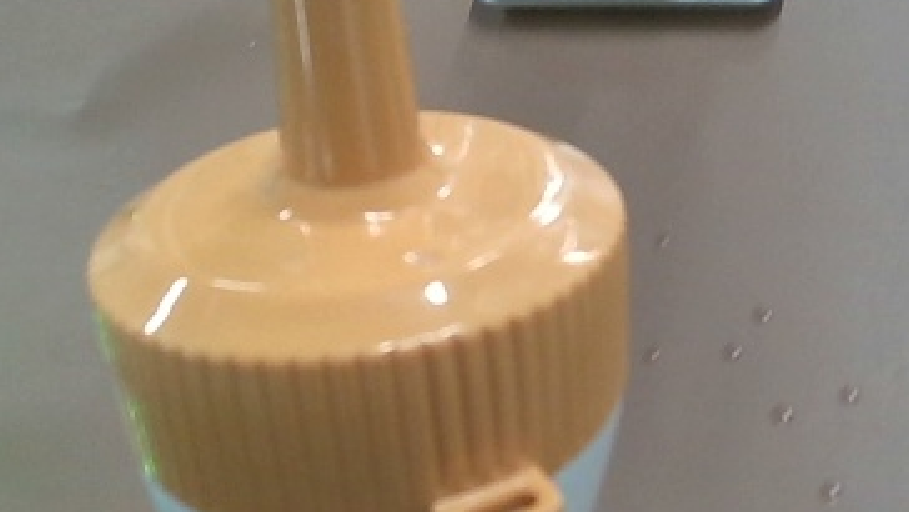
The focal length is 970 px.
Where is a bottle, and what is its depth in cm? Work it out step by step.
Position in the image: (363, 310)
Edges: (93, 295), (625, 295)
Span in the image = 625 - 93 = 532 px
Actual span ≈ 4.4 cm
Depth = focal length * actual span / span in the image = 970 * 4.4 / 532 = 8.0 cm
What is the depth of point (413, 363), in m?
0.071
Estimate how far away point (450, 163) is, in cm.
9.1
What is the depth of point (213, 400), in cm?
7.3
